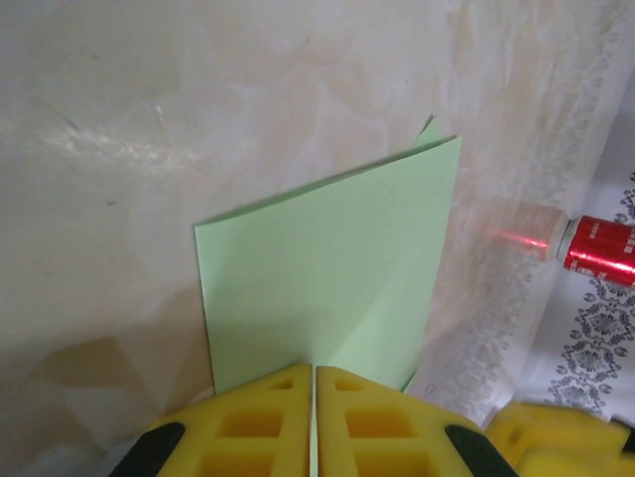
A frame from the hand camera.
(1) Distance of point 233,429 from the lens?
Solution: Maybe 7.0 cm.
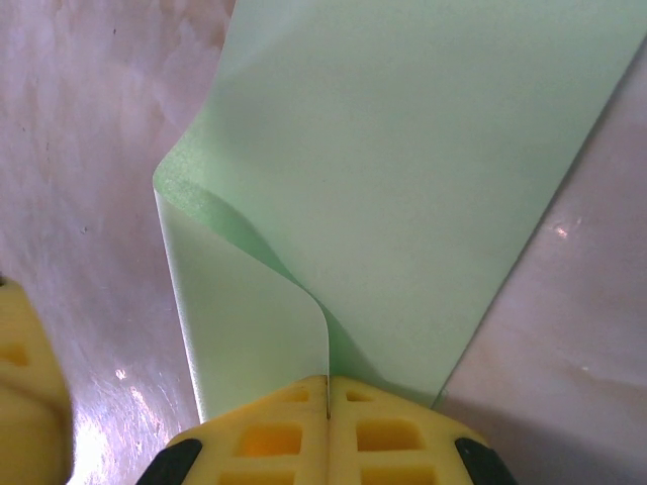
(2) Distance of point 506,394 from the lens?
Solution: Maybe 7.3 cm.
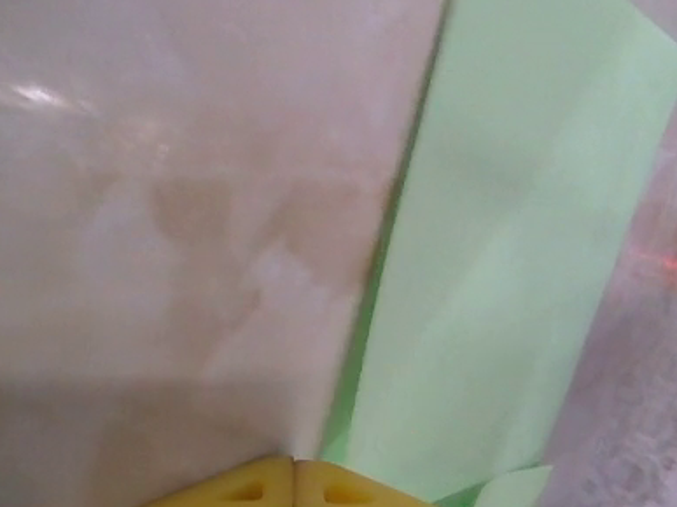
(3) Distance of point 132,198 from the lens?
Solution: Maybe 6.1 cm.
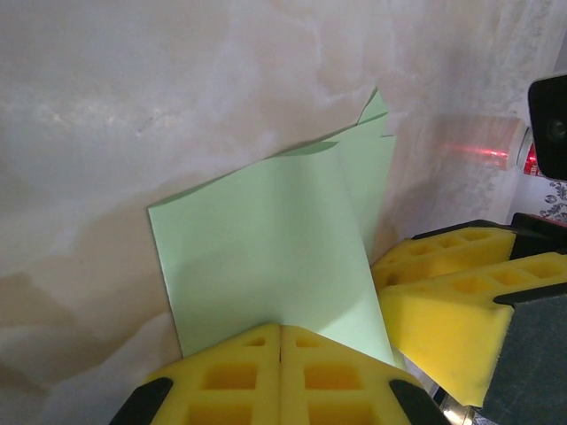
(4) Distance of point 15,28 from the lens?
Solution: Maybe 3.8 cm.
